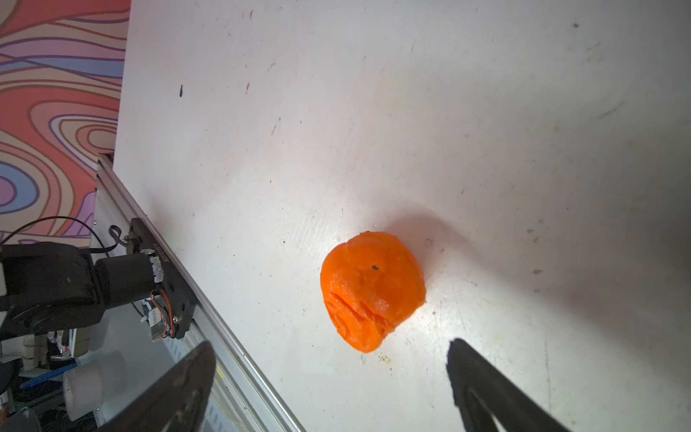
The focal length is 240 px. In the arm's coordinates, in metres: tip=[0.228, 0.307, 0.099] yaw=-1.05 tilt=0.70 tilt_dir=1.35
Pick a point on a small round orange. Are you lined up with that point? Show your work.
Small round orange: pixel (373, 279)
Going straight down, the gripper lands at: (372, 319)
Error right in the image ~ 0.000 m
Error up in the image ~ 0.018 m
Image right, in the arm's axes = (cos(yaw), sin(yaw)) = (cos(-1.05), sin(-1.05)) = (0.498, -0.867)
Image up, in the arm's axes = (-sin(yaw), cos(yaw)) = (0.867, 0.498)
Move = error right * image right + error up * image up = 0.000 * (0.498, -0.867) + 0.018 * (0.867, 0.498) = (0.016, 0.009) m
Goal = tip + move = (0.228, 0.307) + (0.016, 0.009) = (0.244, 0.316) m
Distance to move = sqrt(0.016**2 + 0.009**2) = 0.018 m
Lined up (within 0.02 m)? 0.018 < 0.02, so yes
